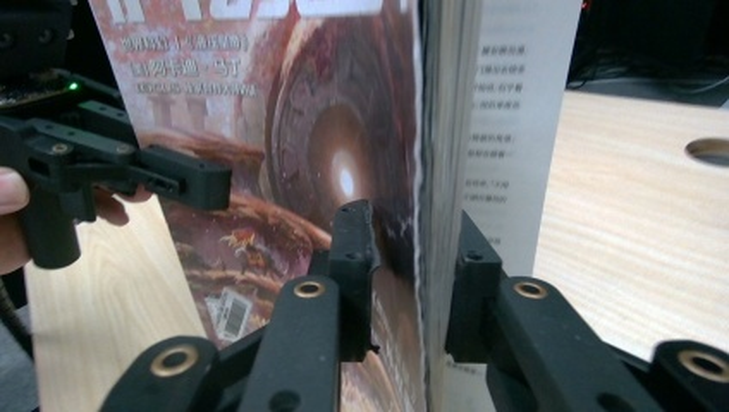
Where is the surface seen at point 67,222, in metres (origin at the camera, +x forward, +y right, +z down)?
(0.226, -0.180, 0.010)

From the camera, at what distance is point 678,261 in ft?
0.813

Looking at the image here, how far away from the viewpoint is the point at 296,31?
4.83 inches

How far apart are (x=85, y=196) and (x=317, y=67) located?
124 mm

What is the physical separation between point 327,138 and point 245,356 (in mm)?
84

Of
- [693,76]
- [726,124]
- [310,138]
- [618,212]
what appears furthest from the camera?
[693,76]

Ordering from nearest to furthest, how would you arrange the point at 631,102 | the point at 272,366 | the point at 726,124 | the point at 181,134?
the point at 272,366 < the point at 181,134 < the point at 726,124 < the point at 631,102

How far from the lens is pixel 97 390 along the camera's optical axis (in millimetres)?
257

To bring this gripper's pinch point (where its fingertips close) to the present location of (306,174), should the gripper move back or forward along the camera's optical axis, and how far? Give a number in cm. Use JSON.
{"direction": "forward", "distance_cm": 3.4}

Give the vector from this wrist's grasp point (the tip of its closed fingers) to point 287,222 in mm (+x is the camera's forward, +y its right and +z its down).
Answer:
(53, -42, 1)

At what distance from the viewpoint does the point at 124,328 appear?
297 mm

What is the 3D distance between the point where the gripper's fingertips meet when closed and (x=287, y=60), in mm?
69

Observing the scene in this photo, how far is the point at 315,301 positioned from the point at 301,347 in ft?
0.039

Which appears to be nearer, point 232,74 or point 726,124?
point 232,74

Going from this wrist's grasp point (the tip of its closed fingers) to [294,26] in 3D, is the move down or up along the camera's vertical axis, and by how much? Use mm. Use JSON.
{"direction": "up", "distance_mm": 65}

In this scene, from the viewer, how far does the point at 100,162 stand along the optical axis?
6.41 inches

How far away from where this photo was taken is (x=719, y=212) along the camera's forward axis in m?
0.275

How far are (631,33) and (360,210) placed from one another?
2.407m

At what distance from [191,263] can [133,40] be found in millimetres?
115

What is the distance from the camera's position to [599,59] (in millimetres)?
2100

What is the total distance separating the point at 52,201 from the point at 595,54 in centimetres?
260.2

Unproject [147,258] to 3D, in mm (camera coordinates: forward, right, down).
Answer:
(367, -214, 52)

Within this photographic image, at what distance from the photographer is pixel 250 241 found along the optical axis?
18.4 centimetres

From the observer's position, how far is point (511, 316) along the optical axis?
0.206ft

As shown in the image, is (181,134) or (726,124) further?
(726,124)

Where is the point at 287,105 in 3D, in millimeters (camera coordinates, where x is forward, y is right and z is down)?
(138, -28, -37)

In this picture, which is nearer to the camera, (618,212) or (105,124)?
(105,124)
